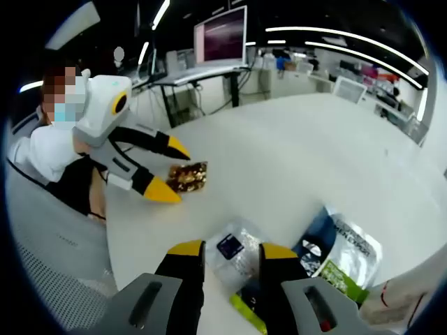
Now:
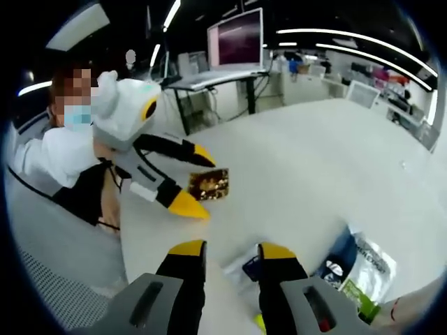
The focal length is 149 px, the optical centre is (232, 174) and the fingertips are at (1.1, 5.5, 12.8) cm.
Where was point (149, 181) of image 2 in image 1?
[123, 171]
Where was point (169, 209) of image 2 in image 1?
[144, 196]
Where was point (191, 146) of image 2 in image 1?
[166, 138]
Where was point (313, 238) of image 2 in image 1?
[288, 218]
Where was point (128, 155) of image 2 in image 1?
[102, 148]
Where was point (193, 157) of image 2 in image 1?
[167, 149]
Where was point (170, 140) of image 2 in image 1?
[143, 132]
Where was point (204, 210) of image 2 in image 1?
[180, 196]
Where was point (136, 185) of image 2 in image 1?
[112, 176]
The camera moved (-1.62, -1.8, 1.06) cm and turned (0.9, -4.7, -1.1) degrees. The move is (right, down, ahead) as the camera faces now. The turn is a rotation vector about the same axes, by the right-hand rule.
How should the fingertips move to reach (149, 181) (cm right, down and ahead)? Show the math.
Match in image 1: (123, 171)
Lens distortion: too large to triangulate
Estimated depth ≈ 14.4 cm
Right of the camera ≈ -9.0 cm
Down from the camera ≈ 0.7 cm
Offset = (right, down, depth) − fingertips = (-9.0, 0.7, 14.4) − (1.1, 5.5, 12.8) = (-10.1, -4.8, 1.6) cm
Between the fingers? no
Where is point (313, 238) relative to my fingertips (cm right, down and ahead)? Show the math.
Match in image 1: (288, 218)
Lens distortion: too large to triangulate
Estimated depth ≈ 13.8 cm
Right of the camera ≈ 9.2 cm
Down from the camera ≈ 7.2 cm
Offset = (right, down, depth) − fingertips = (9.2, 7.2, 13.8) − (1.1, 5.5, 12.8) = (8.1, 1.7, 1.0) cm
Between the fingers? no
